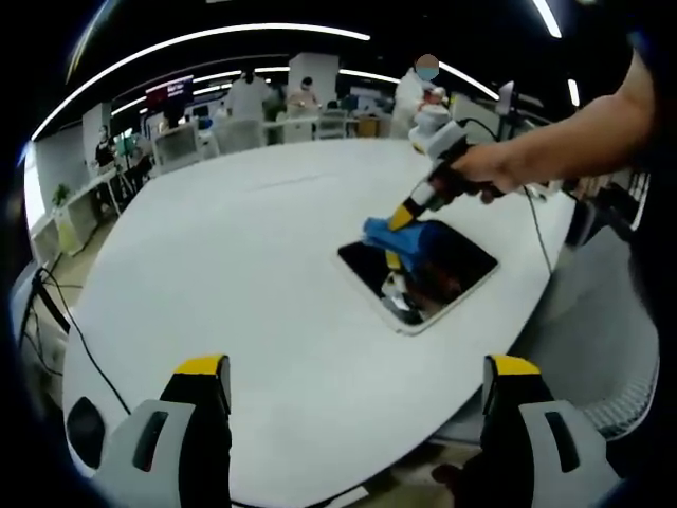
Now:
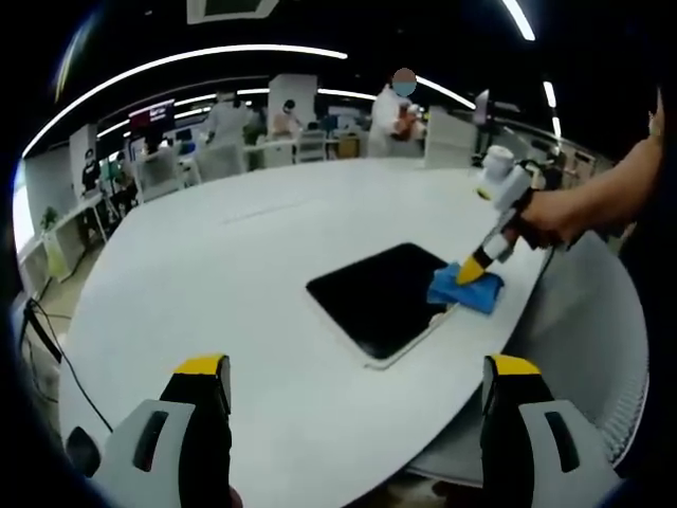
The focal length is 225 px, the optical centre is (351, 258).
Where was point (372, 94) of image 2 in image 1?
[395, 77]
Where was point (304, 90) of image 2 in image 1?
[325, 70]
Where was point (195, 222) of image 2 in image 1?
[217, 190]
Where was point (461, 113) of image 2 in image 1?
[484, 103]
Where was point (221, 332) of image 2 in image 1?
[247, 294]
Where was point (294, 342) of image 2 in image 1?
[325, 305]
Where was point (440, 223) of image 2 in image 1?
[464, 205]
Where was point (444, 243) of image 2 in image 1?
[468, 224]
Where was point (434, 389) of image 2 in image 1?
[461, 359]
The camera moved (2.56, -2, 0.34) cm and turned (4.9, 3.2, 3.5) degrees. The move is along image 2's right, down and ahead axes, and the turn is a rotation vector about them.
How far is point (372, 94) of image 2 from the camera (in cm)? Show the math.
Match in image 1: (395, 77)
Lens distortion: too large to triangulate
Estimated depth ≈ 504.8 cm
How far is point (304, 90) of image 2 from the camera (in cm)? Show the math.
Match in image 1: (325, 70)
Lens distortion: too large to triangulate
Estimated depth ≈ 458.6 cm
